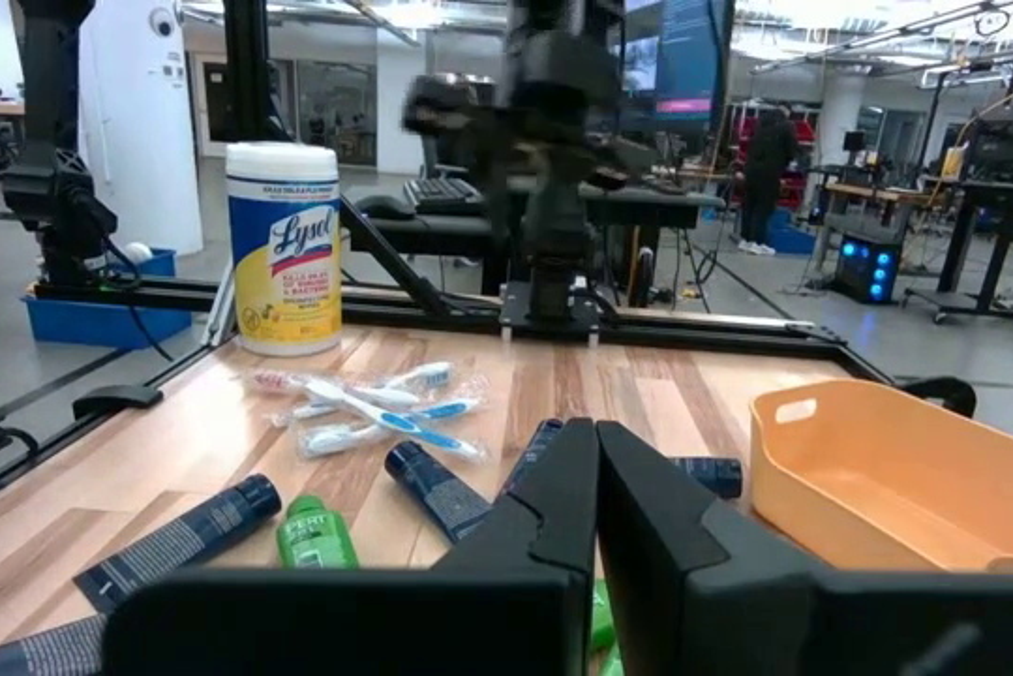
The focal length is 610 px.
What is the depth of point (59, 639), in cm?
27.5
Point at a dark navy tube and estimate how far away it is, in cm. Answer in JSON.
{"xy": [218, 524], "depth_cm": 35.3}
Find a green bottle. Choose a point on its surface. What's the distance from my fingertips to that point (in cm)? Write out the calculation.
Where the fingertips would meet: at (594, 444), depth ≈ 10.9 cm
Green bottle: at (314, 534), depth ≈ 34.1 cm
Forward = object depth - fingertip depth = 34.1 - 10.9 = 23.2 cm
Right of the fingertips ≈ -13.5 cm
Down from the fingertips ≈ 9.0 cm
Straight-line distance = sqrt(forward^2 + right^2 + down^2) = sqrt(23.2^2 + (-13.5)^2 + 9.0^2) = 28.3 cm
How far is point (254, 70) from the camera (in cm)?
66.1
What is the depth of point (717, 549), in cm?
6.1
